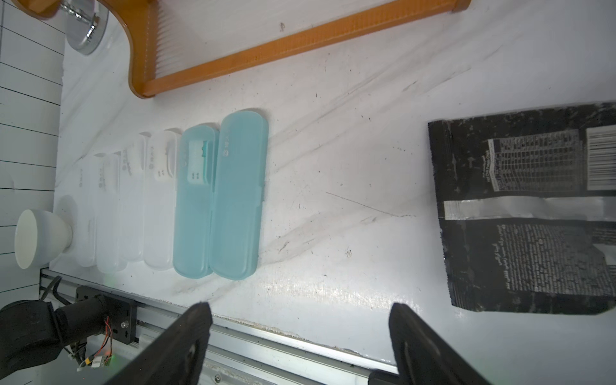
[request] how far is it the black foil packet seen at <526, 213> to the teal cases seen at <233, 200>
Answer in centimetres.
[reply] It's about 30.3 cm.
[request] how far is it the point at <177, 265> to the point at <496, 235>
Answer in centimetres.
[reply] It's about 39.2 cm.
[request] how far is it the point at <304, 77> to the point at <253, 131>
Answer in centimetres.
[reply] It's about 9.4 cm.
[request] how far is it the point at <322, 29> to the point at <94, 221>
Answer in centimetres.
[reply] It's about 53.9 cm.
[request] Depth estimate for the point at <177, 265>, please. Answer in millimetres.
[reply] It's about 331 mm away.
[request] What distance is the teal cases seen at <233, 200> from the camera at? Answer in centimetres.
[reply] It's about 29.6 cm away.
